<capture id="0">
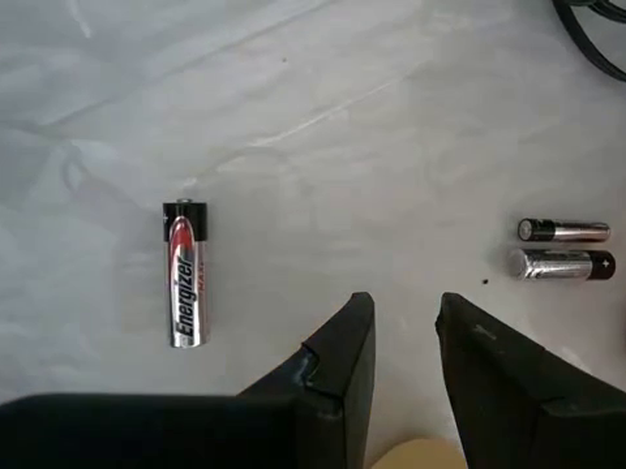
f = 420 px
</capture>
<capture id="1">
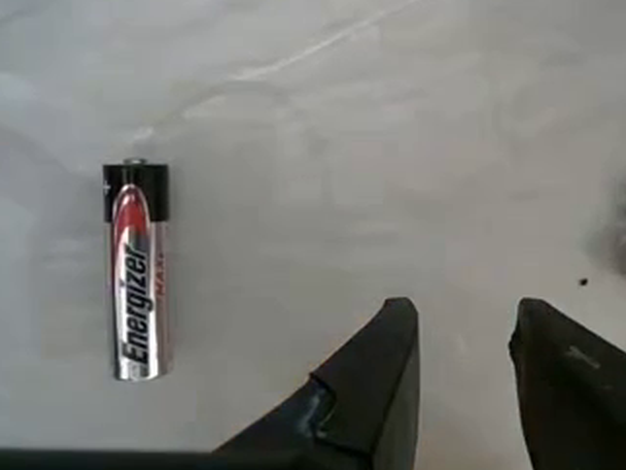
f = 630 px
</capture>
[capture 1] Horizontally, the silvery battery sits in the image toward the left.
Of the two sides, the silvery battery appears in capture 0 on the left.
